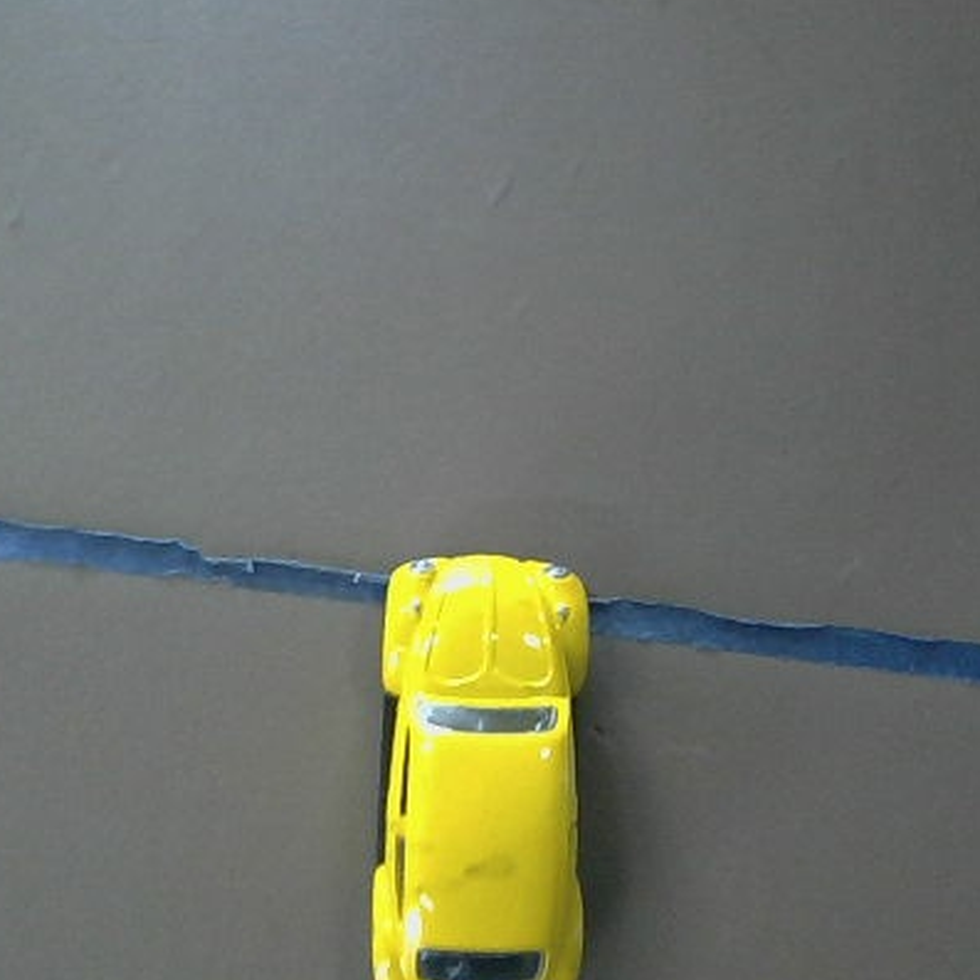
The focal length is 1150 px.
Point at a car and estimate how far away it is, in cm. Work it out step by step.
Pixel: (475, 926)
Endpoints: (381, 797), (576, 802)
Size in the image = √((576 - 381)² + (802 - 797)²) = 195 px
Real size ≈ 4.3 cm
Depth = focal length × real size / size in the image = 1150 × 4.3 / 195 = 25.4 cm
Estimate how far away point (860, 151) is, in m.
0.315
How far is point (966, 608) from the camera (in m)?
0.293
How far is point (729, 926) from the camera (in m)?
0.274
